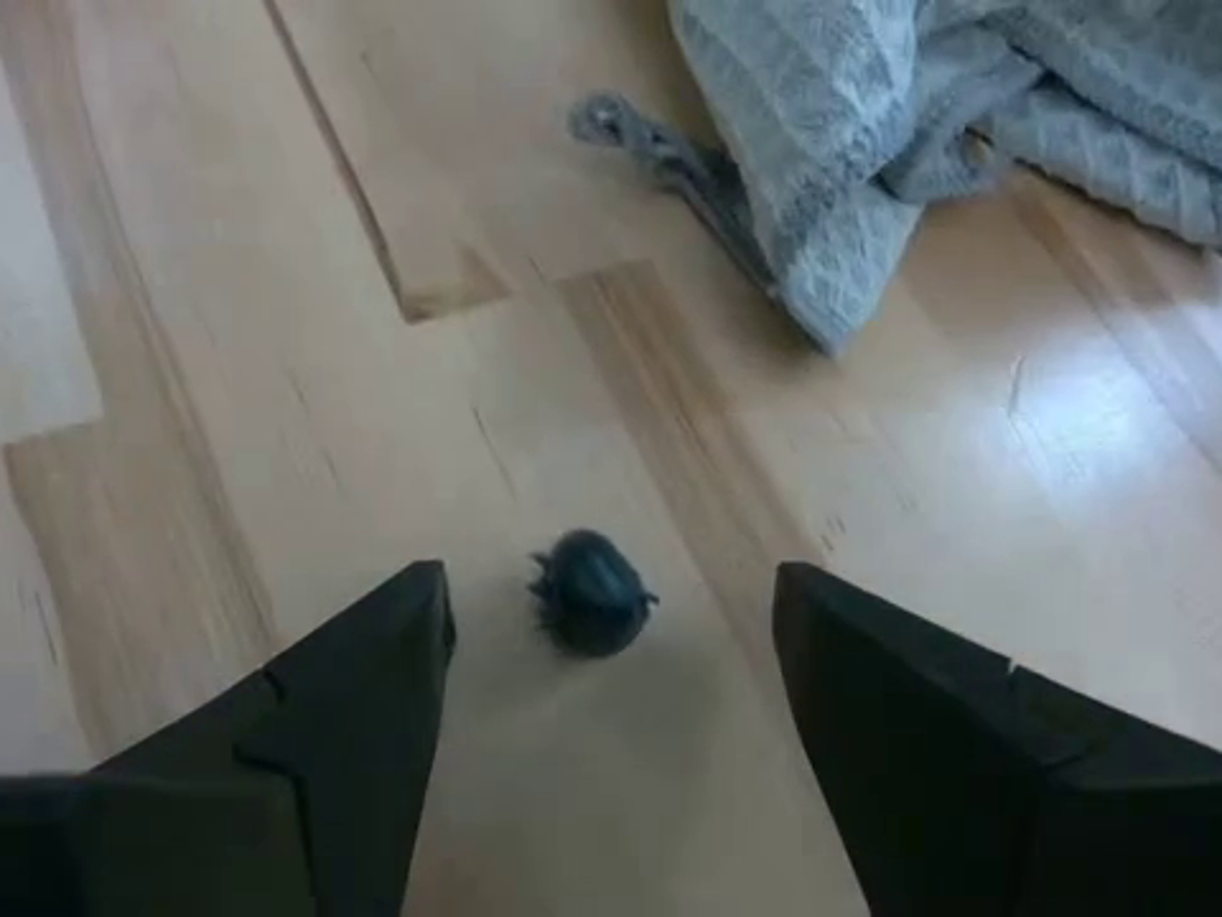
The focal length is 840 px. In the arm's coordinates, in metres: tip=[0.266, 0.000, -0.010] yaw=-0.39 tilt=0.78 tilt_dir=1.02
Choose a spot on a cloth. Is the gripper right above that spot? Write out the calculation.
Cloth: pixel (1017, 115)
Where the gripper would land: (632, 603)
Error right in the picture ≈ 0.081 m
Error up in the picture ≈ 0.099 m
Picture right, in the arm's axes = (cos(yaw), sin(yaw)) = (cos(-0.39), sin(-0.39)) = (0.925, -0.380)
Picture up, in the arm's axes = (-sin(yaw), cos(yaw)) = (0.380, 0.925)
Move = error right × picture right + error up × picture up = 0.081 × (0.925, -0.380) + 0.099 × (0.380, 0.925) = (0.113, 0.061) m
New position = tip + move = (0.266, 0.000) + (0.113, 0.061) = (0.379, 0.061) m
Length of the move = √(0.113² + 0.061²) = 0.128 m
Lined up (within 0.02 m)? 0.128 ≥ 0.02, so no
